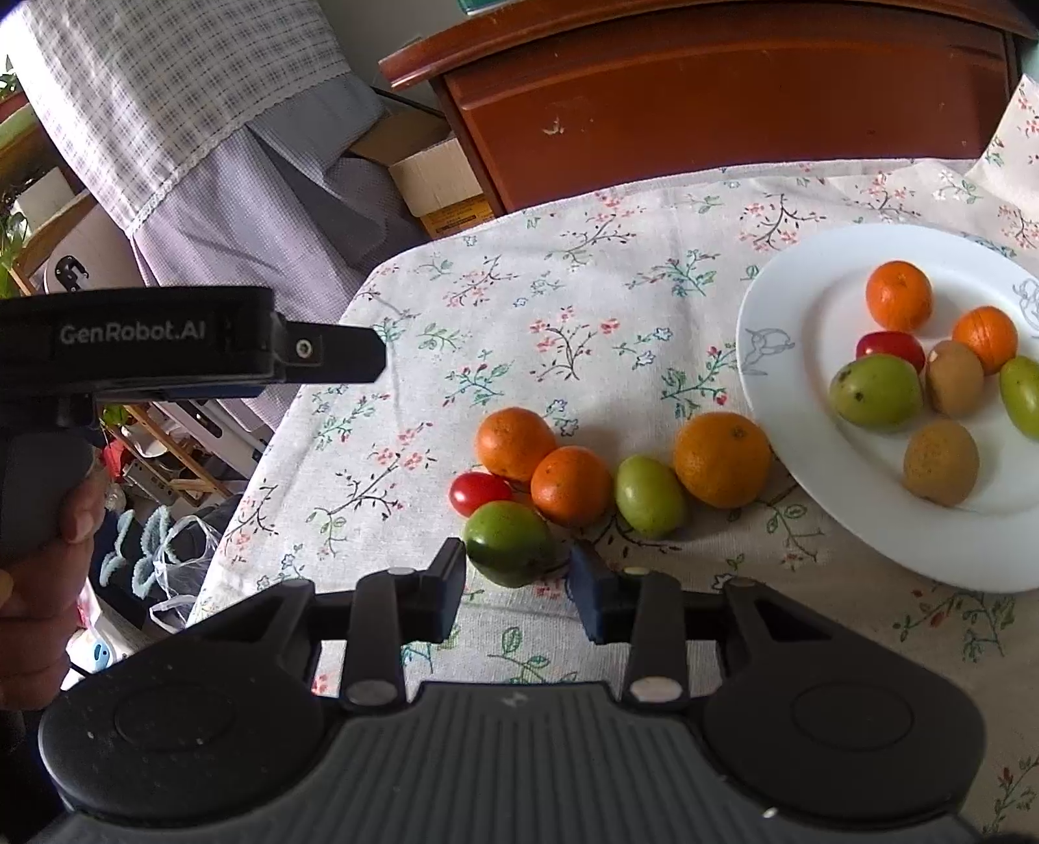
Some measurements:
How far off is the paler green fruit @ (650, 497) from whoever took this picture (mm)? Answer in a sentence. The depth of the paler green fruit @ (650, 497) is 155 millimetres.
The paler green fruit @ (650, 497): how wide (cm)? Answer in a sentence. Width-wise, the paler green fruit @ (650, 497) comes in at 2.2 centimetres.
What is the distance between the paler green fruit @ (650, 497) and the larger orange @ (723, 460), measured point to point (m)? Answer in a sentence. The direct distance between the paler green fruit @ (650, 497) and the larger orange @ (723, 460) works out to 0.027 metres.
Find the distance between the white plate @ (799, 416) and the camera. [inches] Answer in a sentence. The depth of the white plate @ (799, 416) is 6.1 inches.
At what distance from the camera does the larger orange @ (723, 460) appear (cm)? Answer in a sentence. Along the camera's viewing axis, the larger orange @ (723, 460) is 14.4 centimetres out.
